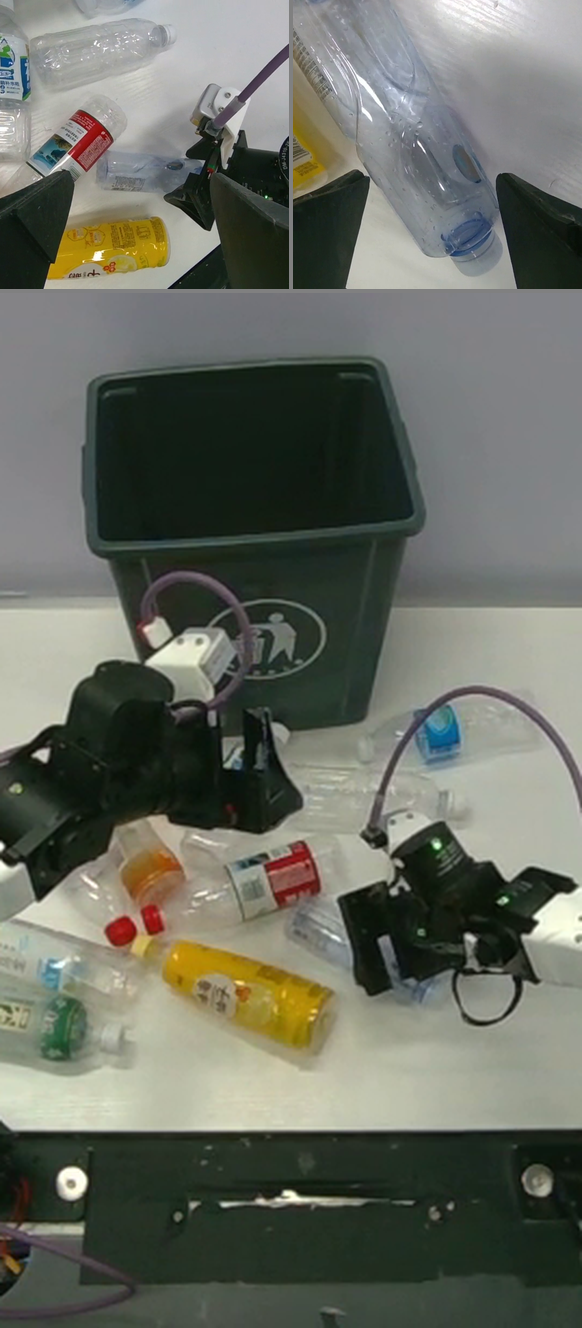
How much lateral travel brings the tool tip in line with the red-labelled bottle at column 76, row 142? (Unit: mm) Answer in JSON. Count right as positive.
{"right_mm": -82}
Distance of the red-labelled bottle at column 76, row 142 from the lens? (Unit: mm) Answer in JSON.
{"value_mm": 309}
